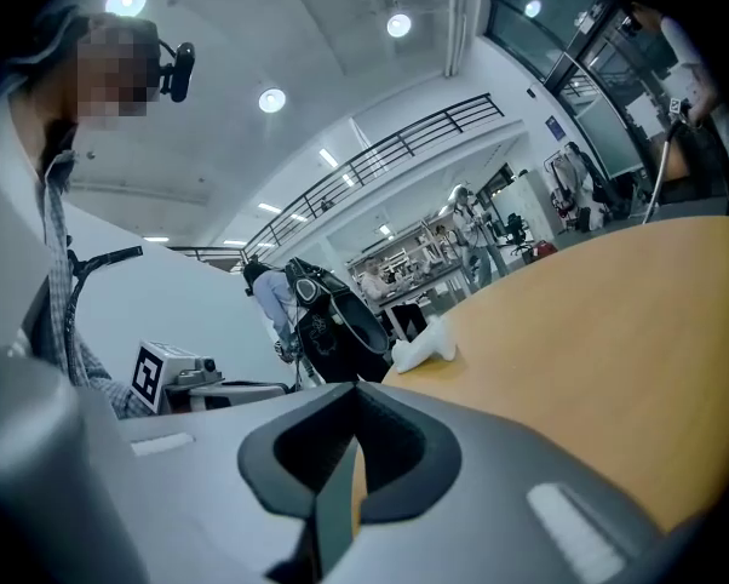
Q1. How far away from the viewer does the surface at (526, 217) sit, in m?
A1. 3.068 meters.

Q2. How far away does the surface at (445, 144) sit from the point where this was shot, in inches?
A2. 95.6 inches.

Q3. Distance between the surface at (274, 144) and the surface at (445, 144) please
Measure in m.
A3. 3.262 meters.

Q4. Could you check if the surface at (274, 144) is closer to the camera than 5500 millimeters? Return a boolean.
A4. True

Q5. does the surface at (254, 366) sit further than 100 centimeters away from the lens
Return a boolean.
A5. True

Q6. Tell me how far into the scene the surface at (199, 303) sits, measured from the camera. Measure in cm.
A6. 154.9 centimeters.

